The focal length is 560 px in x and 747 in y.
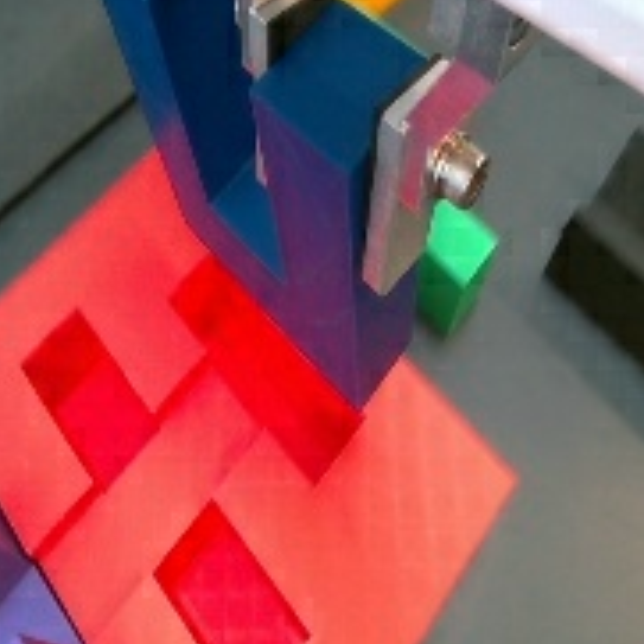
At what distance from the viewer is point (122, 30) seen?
0.568 ft

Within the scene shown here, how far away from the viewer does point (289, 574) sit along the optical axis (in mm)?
233

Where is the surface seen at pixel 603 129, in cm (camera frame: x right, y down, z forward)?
(19.8, -10.2, 39.6)

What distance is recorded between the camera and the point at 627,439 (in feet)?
1.030

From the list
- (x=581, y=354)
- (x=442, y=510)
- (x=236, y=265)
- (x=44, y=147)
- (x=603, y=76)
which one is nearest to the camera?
(x=236, y=265)

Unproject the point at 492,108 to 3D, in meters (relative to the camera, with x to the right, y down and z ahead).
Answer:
(0.122, -0.115, 0.402)

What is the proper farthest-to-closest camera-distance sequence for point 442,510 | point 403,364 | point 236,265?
1. point 403,364
2. point 442,510
3. point 236,265

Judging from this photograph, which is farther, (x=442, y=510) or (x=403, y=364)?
(x=403, y=364)

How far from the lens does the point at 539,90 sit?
41.0 centimetres

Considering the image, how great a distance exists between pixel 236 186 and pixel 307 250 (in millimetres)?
63

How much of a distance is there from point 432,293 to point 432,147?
213mm

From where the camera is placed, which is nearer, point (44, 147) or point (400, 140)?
point (400, 140)

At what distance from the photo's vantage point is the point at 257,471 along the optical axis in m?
0.250

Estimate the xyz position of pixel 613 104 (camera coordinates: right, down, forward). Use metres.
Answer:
(0.210, -0.118, 0.406)

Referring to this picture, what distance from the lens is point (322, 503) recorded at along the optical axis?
9.63 inches

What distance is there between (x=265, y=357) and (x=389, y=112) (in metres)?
0.174

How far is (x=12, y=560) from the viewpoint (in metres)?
0.226

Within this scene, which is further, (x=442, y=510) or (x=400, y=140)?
(x=442, y=510)

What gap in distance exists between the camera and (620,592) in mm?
285

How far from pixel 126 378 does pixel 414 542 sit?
150mm

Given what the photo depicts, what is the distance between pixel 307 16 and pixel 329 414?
0.528ft

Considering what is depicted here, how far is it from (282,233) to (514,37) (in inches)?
3.18

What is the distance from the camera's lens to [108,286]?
0.923ft
